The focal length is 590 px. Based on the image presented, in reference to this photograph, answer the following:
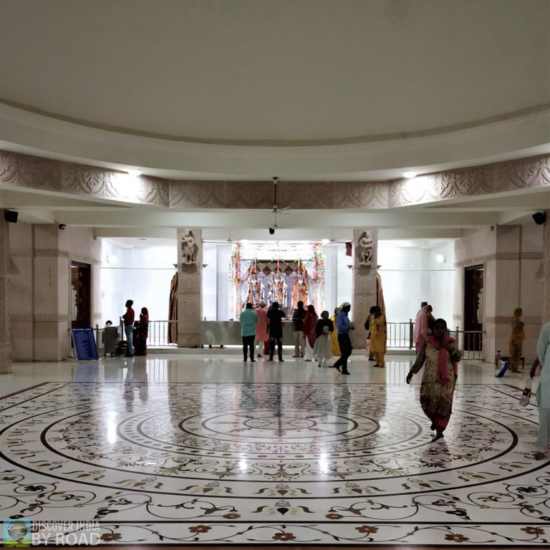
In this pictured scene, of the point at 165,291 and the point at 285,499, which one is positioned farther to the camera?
the point at 165,291

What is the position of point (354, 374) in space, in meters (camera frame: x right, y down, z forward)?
(1.44, 1.82, 10.71)

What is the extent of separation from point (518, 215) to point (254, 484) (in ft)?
30.9

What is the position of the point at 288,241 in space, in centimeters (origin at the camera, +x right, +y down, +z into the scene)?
(42, -101, 1784)

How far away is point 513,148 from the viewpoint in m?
7.76

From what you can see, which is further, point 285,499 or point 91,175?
point 91,175

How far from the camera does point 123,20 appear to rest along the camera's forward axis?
506 cm

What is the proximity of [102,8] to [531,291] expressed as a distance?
36.2ft

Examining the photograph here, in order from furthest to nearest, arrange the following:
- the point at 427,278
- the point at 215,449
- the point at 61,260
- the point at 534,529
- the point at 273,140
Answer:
the point at 427,278
the point at 61,260
the point at 273,140
the point at 215,449
the point at 534,529

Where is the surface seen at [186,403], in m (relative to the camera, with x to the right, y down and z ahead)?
(-1.14, 1.65, 7.58)

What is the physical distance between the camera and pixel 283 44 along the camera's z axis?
5.60 metres

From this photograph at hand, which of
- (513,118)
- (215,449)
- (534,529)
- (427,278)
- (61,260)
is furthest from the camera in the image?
(427,278)

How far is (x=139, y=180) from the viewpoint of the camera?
31.6ft

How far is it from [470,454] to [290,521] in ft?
7.42

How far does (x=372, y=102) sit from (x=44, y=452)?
208 inches

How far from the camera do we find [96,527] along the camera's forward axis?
11.6 ft

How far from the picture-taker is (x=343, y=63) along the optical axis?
6.04 m

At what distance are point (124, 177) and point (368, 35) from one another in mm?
5261

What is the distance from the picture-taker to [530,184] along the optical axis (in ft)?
27.0

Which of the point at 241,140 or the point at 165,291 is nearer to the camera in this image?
the point at 241,140

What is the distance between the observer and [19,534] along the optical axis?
3.40 metres

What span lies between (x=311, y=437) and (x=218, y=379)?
440 centimetres

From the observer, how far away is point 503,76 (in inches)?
248
